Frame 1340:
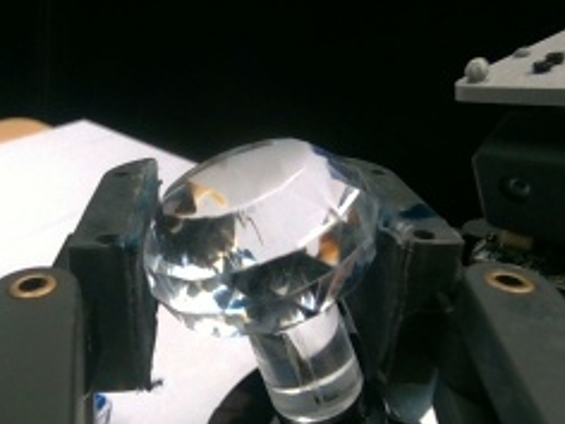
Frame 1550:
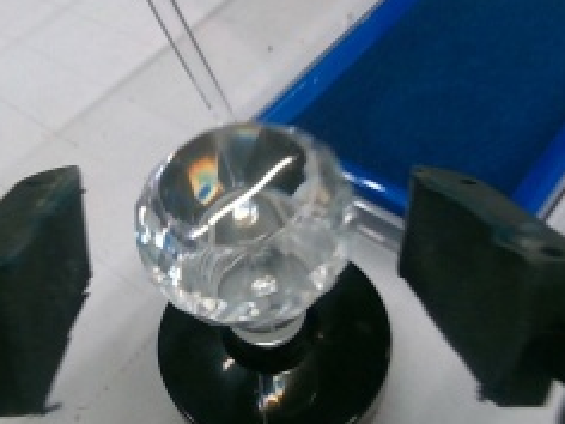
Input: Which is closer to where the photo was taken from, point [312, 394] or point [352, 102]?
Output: point [312, 394]
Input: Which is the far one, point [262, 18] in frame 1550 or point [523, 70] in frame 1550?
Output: point [262, 18] in frame 1550
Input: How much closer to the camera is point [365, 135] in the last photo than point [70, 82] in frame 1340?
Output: 110.7 centimetres
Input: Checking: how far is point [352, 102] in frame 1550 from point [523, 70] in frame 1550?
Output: 5.3 centimetres
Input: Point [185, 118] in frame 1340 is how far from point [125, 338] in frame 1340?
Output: 101.4 centimetres
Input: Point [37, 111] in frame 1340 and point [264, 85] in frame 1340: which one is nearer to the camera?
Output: point [264, 85] in frame 1340
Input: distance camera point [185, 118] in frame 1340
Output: 105.6 centimetres
